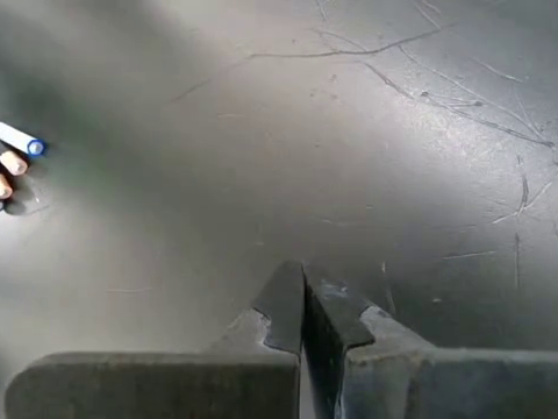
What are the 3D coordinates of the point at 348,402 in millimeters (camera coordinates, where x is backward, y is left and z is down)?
(-63, -11, 32)

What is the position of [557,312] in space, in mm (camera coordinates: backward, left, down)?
(-120, -85, 32)

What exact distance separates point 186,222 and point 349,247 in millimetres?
77

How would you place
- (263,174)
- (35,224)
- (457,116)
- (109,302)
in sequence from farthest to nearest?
(35,224)
(109,302)
(263,174)
(457,116)

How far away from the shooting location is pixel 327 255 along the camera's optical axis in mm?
149

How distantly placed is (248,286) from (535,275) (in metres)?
0.102

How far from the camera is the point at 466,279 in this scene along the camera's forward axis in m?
0.130

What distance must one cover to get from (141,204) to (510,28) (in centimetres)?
17.1

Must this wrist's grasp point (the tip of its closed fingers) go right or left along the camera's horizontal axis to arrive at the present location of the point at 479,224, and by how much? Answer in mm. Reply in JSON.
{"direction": "right", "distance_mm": 64}

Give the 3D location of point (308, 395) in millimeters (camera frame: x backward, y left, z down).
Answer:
(-144, -11, 71)

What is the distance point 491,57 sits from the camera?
5.33 inches

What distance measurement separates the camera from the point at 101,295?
19.3cm

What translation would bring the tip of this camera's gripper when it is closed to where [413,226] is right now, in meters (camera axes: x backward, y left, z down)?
(-0.029, -0.045, -0.013)

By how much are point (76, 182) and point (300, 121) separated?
5.38 inches

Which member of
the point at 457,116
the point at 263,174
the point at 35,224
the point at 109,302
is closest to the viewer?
the point at 457,116

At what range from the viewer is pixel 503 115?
5.19 inches

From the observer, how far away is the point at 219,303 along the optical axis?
0.542ft

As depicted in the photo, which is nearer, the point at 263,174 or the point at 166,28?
the point at 263,174

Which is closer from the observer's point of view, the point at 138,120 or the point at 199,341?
the point at 199,341

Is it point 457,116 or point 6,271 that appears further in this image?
point 6,271

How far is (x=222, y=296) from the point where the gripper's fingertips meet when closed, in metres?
0.065

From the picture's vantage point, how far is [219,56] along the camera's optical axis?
0.181 m

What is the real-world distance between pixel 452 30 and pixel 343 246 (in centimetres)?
8.9

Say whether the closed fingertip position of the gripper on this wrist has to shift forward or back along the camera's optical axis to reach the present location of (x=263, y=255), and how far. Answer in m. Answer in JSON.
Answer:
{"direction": "forward", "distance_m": 0.050}

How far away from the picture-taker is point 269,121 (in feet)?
0.544

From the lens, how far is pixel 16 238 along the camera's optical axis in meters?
0.225

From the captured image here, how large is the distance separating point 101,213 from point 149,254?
0.134ft
